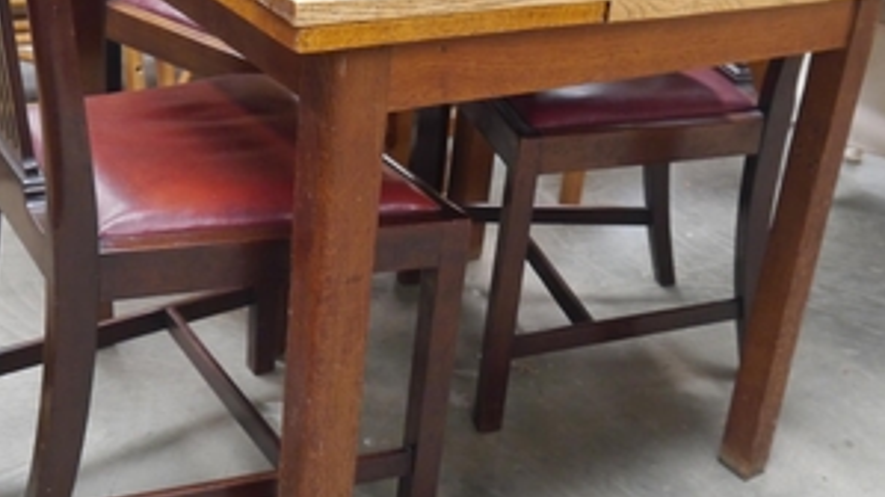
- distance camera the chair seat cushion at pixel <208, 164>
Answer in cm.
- 199 centimetres
